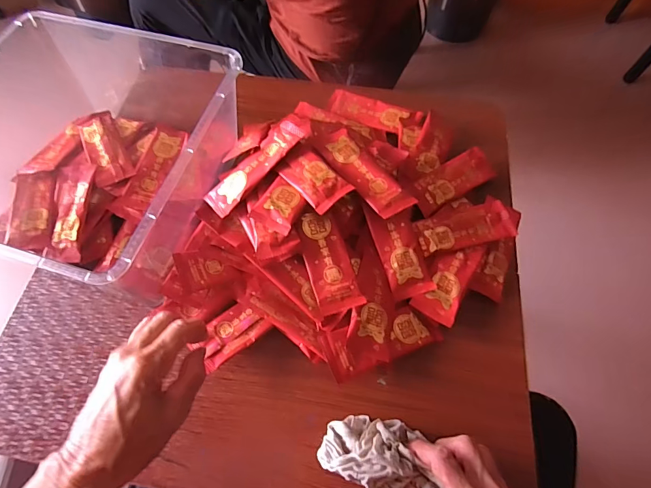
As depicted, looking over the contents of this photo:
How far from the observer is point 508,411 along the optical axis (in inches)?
15.98

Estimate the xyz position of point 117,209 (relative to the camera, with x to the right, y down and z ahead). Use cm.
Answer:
(-25.6, -4.2, 46.1)

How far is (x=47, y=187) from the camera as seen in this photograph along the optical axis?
1.532 ft

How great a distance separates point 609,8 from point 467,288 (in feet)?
6.068

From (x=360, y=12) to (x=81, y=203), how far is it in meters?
0.584

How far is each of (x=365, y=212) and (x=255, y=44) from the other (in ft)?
1.905

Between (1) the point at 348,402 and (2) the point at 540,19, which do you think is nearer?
(1) the point at 348,402

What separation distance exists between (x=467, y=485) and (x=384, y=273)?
0.205 metres

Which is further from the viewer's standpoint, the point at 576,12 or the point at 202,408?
the point at 576,12

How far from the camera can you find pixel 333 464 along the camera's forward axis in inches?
13.98

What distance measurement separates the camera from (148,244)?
0.441 metres

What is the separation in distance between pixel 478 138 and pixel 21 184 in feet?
2.029

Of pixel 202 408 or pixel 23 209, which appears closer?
pixel 202 408

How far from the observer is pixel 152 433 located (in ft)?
0.846

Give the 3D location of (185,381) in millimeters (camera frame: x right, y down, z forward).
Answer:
(-105, 103, 283)

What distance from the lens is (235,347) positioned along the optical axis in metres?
0.399

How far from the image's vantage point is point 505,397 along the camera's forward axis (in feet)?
1.356

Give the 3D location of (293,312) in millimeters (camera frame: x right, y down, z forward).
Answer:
(-35, 74, 418)

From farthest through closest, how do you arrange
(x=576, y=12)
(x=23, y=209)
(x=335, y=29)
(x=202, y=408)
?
(x=576, y=12) → (x=335, y=29) → (x=23, y=209) → (x=202, y=408)

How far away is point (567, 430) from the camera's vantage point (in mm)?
456

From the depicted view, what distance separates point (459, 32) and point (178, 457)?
1767 mm

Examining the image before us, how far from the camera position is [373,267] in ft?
1.447

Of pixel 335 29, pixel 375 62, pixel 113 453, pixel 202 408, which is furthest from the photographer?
pixel 375 62
